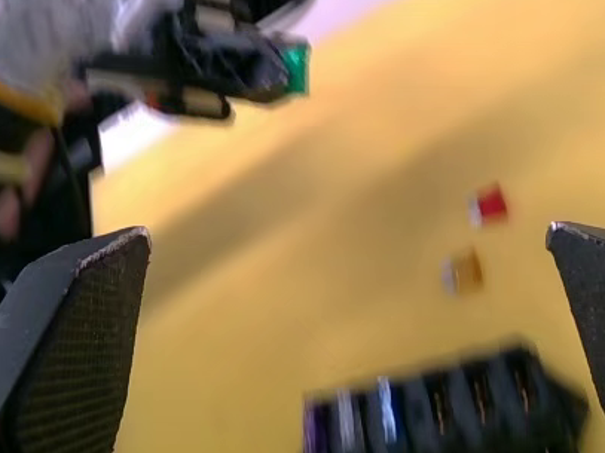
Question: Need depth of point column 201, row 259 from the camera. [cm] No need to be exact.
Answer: 37 cm.

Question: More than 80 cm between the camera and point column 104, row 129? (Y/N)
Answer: N.

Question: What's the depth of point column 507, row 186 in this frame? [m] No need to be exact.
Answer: 0.30 m.

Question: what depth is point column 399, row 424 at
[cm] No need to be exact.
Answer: 21 cm.

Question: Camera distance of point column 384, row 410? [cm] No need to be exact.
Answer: 21 cm.

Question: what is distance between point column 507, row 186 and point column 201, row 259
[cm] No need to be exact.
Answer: 19 cm.

